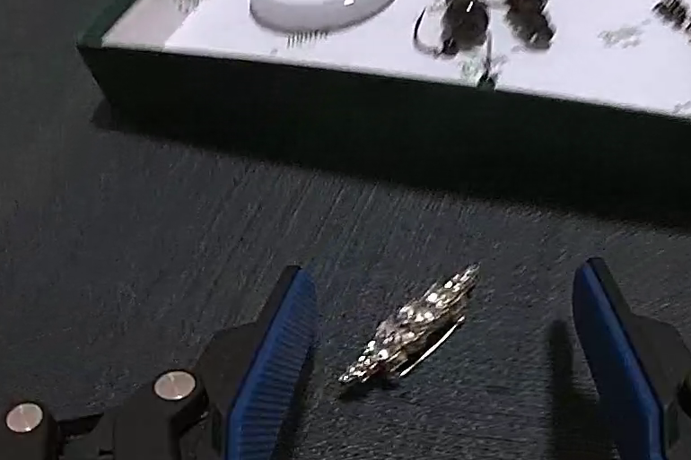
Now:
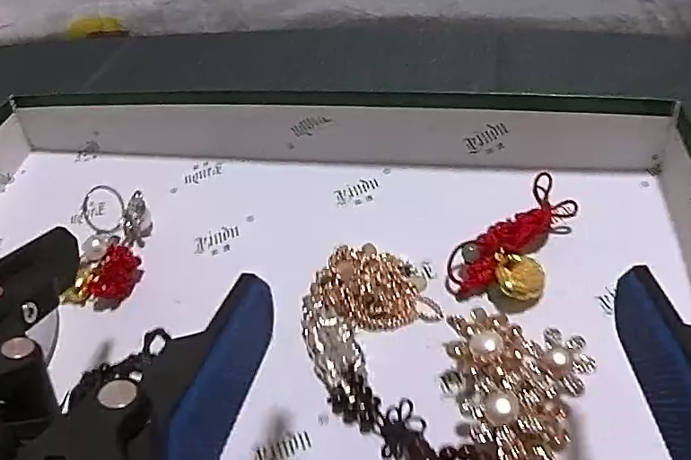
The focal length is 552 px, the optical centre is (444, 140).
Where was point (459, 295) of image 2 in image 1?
out of view
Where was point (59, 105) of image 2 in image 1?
out of view
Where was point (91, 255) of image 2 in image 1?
out of view
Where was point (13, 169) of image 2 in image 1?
out of view
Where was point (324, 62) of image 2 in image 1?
out of view
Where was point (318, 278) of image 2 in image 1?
out of view
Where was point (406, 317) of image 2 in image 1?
out of view
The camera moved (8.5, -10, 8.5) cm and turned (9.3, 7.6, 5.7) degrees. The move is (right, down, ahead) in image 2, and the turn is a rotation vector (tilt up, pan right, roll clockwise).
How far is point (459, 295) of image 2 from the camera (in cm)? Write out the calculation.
In image 1: out of view, so can't triangulate
Depth ≈ 17.7 cm
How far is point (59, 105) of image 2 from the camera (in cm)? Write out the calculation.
In image 1: out of view, so can't triangulate
Depth ≈ 22.6 cm
